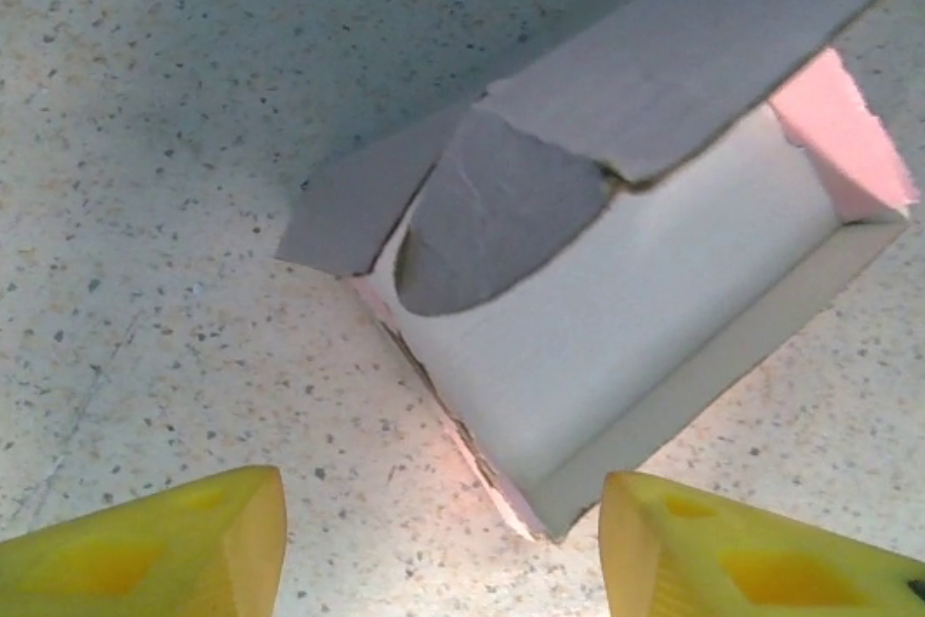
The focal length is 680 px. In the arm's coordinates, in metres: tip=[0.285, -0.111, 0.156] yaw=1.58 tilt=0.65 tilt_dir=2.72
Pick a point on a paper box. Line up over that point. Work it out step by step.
Paper box: at (673, 219)
Where the gripper would land: (316, 402)
Offset right in the image ≈ 0.143 m
Offset up in the image ≈ 0.070 m
Image right, in the arm's axes = (cos(yaw), sin(yaw)) = (cos(1.58), sin(1.58)) = (-0.009, 1.000)
Image up, in the arm's axes = (-sin(yaw), cos(yaw)) = (-1.000, -0.009)
Move = offset right × image right + offset up × image up = 0.143 × (-0.009, 1.000) + 0.070 × (-1.000, -0.009) = (-0.071, 0.142) m
Goal = tip + move = (0.285, -0.111) + (-0.071, 0.142) = (0.214, 0.031) m
Length of the move = √((-0.071)² + 0.142²) = 0.159 m
Lined up to begin with (within 0.02 m)? 0.159 ≥ 0.02, so no
